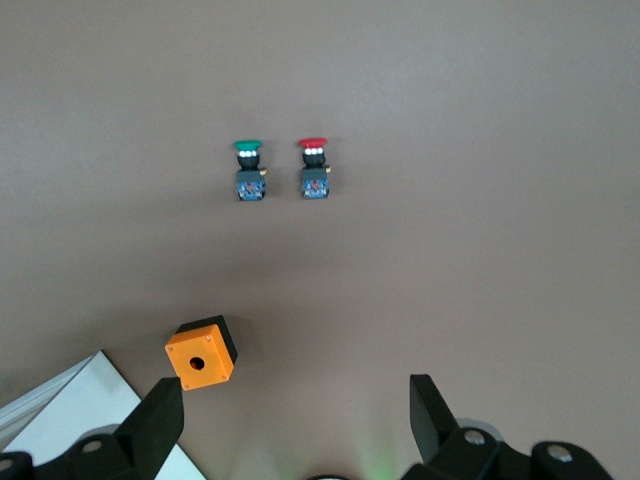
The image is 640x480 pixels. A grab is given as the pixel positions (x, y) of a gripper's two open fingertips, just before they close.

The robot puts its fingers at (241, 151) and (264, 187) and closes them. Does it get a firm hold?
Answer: No

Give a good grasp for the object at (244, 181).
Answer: [[231, 169], [273, 169]]

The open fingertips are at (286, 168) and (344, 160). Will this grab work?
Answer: Yes

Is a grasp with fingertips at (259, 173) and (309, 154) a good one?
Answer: No

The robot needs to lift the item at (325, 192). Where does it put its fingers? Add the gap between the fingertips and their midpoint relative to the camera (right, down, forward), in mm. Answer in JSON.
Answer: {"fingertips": [[295, 168], [337, 167]], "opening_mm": 58, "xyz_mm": [-8, -100, 530]}

